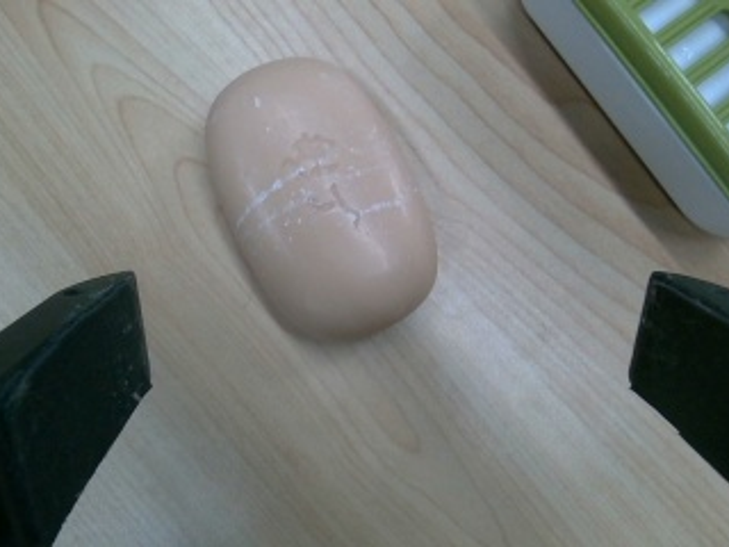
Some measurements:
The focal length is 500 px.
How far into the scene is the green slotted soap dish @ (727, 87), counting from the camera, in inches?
7in.
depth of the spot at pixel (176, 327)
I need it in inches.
6in.
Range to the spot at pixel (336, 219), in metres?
0.14m.
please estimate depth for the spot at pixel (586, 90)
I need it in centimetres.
18cm.
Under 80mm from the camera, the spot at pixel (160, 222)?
No.
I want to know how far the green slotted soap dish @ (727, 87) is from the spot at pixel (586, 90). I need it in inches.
2in.
